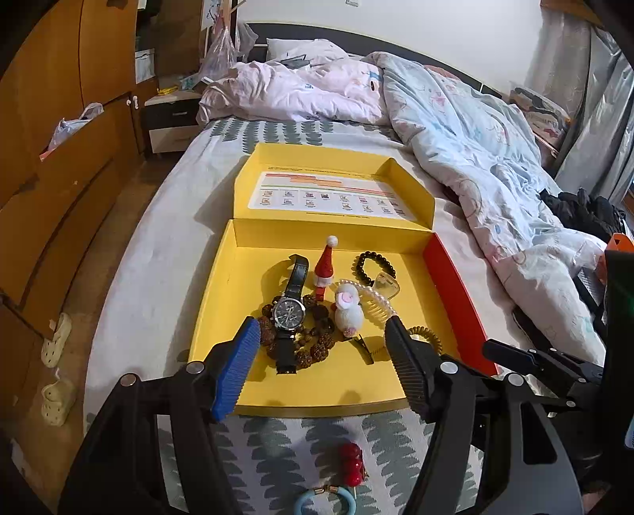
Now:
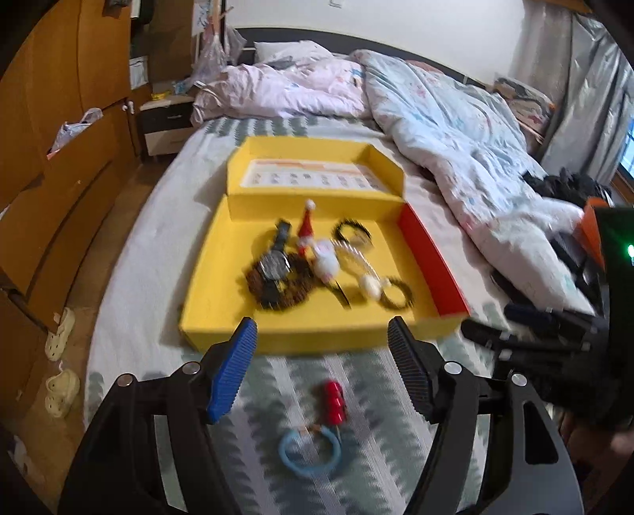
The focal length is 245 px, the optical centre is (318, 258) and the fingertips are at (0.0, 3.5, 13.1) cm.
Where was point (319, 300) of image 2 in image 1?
[339, 353]
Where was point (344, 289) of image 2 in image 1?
[367, 341]
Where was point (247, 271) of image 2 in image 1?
[257, 317]
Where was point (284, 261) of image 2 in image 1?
[300, 307]
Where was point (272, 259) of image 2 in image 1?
[286, 304]
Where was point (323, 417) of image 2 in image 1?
[340, 479]
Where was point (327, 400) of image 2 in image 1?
[345, 462]
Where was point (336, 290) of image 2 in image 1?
[358, 343]
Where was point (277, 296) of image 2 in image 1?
[292, 349]
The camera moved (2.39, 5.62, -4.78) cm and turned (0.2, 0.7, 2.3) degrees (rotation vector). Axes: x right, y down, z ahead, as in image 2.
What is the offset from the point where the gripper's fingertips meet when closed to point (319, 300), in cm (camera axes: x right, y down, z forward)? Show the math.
In image 1: (339, 353)
Lens distortion: too large to triangulate
Depth by eye: about 31.4 cm
Right of the camera = (x - centre x) * depth / focal length = (319 - 318) * 31.4 / 245 = 0.1 cm
Down from the camera = (y - centre y) * depth / focal length = (300 - 258) * 31.4 / 245 = 5.4 cm
From the fingertips = (right, down, depth) - fingertips = (0.1, 5.4, 31.4) - (0.0, 3.5, 13.1) = (0.1, 1.9, 18.3) cm
If I closed now, would that point be between the fingertips? no
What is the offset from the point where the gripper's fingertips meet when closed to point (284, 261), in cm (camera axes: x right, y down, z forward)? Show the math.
In image 1: (300, 307)
Lens distortion: small
With the camera's turn undone = (300, 307) rotated by (-0.2, -0.7, -2.3) degrees = (299, 309)
Disparity in y = 309 - 261 = 48 px
Pixels from centre = 309 - 258 = 51 px
Depth = (focal length * move down - pixels from centre * move ahead) / disparity = (245 * 5.62 - 51 * (-4.78)) / 48 = (1376.9 - (-243.78)) / 48 = 1620.68 / 48 = 33.8 cm
Right of the camera = (x - centre x) * depth / focal length = (284 - 318) * 33.8 / 245 = -4.7 cm
Down from the camera = (y - centre y) * depth / focal length = (261 - 258) * 33.8 / 245 = 0.4 cm
From the fingertips = (right, down, depth) - fingertips = (-4.7, 0.4, 33.8) - (0.0, 3.5, 13.1) = (-4.7, -3.1, 20.7) cm
If I closed now, would that point be between the fingertips? no
